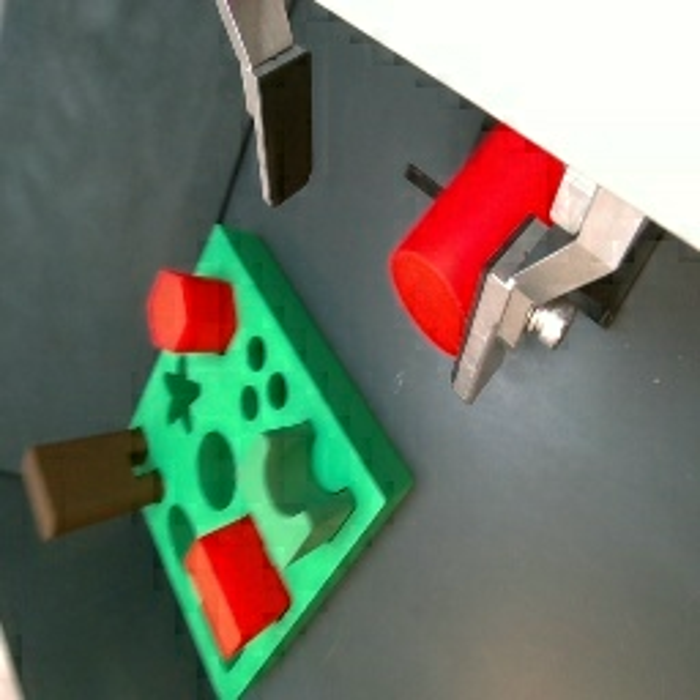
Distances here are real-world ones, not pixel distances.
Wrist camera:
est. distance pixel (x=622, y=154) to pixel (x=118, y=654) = 52 cm
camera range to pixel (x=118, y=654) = 43 cm
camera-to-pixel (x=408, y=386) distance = 33 cm
